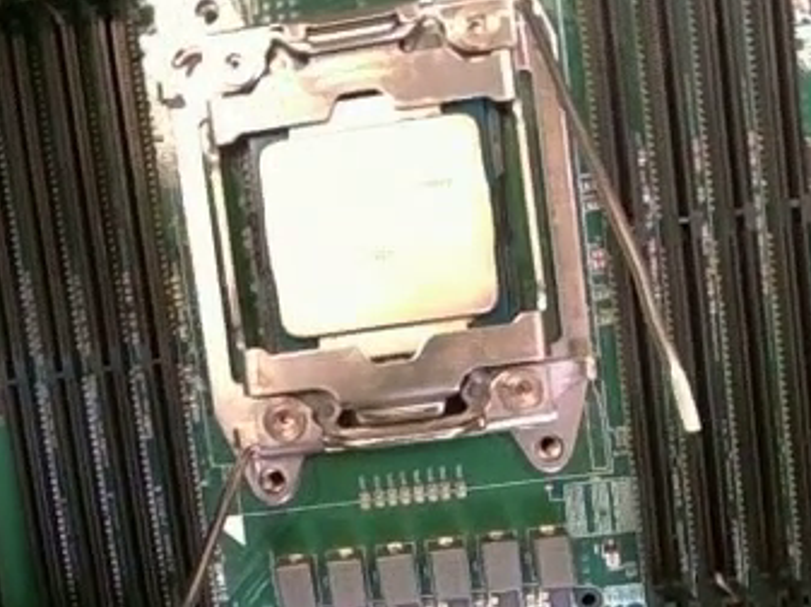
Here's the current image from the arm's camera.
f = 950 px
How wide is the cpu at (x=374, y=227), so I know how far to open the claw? 4.3cm.
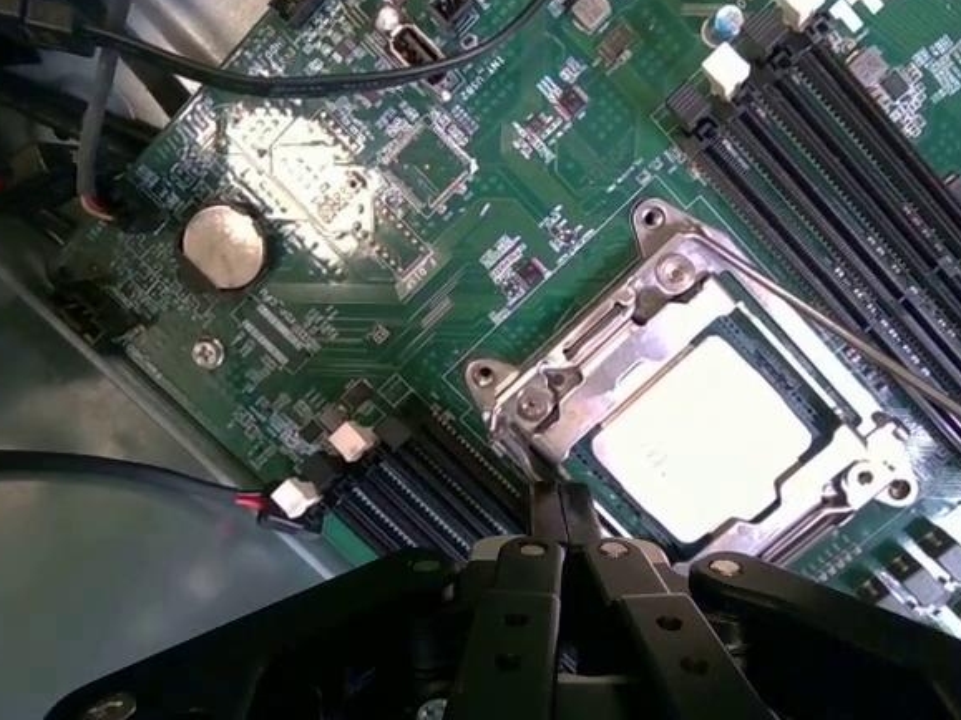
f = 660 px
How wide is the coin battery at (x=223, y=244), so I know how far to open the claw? 2.2cm.
